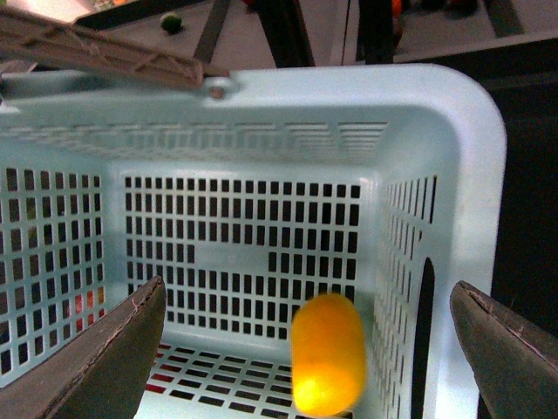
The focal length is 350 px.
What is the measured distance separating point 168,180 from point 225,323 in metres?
0.175

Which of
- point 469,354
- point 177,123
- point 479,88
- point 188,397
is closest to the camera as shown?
point 469,354

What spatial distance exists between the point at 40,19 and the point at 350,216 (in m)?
0.285

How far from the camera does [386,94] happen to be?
0.153 m

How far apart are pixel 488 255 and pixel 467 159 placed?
4.1 centimetres

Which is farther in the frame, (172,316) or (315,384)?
(172,316)

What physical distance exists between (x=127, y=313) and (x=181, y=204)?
1.062 ft

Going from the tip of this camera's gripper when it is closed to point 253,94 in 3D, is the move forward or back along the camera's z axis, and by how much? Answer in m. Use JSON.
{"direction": "forward", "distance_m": 0.064}

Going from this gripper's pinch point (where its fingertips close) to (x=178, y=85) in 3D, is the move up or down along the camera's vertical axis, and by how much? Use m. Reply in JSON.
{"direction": "up", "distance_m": 0.080}

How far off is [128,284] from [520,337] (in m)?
0.416

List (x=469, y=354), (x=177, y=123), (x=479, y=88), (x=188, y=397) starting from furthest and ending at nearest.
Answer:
(x=188, y=397), (x=177, y=123), (x=479, y=88), (x=469, y=354)

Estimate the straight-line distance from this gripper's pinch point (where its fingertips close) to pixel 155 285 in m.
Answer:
0.042

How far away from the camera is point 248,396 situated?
12.50 inches

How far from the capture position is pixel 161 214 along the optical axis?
1.306 ft

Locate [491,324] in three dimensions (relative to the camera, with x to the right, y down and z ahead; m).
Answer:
(0.051, 0.027, 0.083)

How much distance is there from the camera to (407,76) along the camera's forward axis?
0.494 feet

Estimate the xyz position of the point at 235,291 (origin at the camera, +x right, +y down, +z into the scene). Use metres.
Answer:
(-0.049, 0.086, 0.388)

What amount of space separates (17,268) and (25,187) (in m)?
0.073

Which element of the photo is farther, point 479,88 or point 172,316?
point 172,316

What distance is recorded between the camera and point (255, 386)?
0.332 meters

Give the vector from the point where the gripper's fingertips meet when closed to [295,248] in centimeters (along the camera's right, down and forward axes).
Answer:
(0.9, 1.4, 26.8)

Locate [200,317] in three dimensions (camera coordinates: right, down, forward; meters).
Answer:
(-0.091, 0.119, 0.398)

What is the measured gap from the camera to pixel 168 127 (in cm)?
21.8

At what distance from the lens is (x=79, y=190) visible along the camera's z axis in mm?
364

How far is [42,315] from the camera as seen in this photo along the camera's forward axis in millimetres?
332

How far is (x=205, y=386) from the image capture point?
32.7cm
